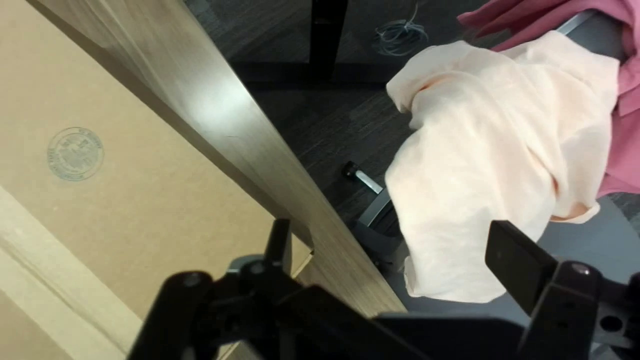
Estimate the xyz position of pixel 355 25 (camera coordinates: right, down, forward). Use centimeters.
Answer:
(13.0, -59.3, 139.4)

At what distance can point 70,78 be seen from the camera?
0.346 metres

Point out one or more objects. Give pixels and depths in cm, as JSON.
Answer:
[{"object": "counter", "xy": [212, 102], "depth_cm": 61.4}]

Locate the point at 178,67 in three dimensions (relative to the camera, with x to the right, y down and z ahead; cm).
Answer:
(-23.9, -19.2, 61.4)

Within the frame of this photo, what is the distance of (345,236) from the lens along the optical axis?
2.014 feet

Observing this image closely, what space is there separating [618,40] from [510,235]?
0.251 meters

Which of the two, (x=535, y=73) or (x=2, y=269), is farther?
(x=2, y=269)

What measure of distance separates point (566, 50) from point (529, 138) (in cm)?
8.4

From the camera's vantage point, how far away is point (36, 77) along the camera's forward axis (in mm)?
345

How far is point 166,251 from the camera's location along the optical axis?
1.121 ft

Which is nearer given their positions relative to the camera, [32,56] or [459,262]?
[459,262]

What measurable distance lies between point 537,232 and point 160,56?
1.972 feet

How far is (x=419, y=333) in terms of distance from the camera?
0.294 feet

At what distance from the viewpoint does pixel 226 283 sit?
11.6 centimetres

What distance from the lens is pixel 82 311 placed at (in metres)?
0.335

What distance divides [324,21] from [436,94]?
68.4 cm

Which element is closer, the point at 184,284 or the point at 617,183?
the point at 184,284

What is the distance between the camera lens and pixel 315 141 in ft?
4.450
